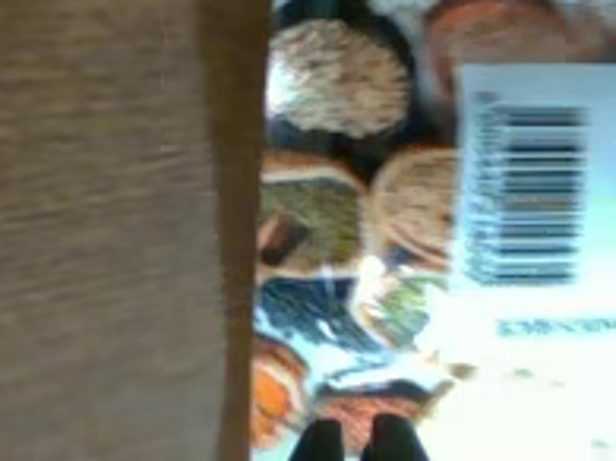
The distance from the camera to the spot at pixel x=582, y=42 is 0.13 m.
Seen from the camera, the spot at pixel x=118, y=7 lies at a depth of 0.13 m.
The Euclidean distance from the spot at pixel x=462, y=446 to the spot at pixel x=266, y=295 measures 0.04 m.
The camera's distance to the spot at pixel x=412, y=222 comes out to 0.14 m.
The range from the camera to the spot at pixel x=64, y=358 is 0.14 m.
From the spot at pixel x=134, y=320 to the spot at pixel x=582, y=42 it is 0.07 m.
The z-distance from the camera to the spot at pixel x=266, y=295 is 0.14 m.
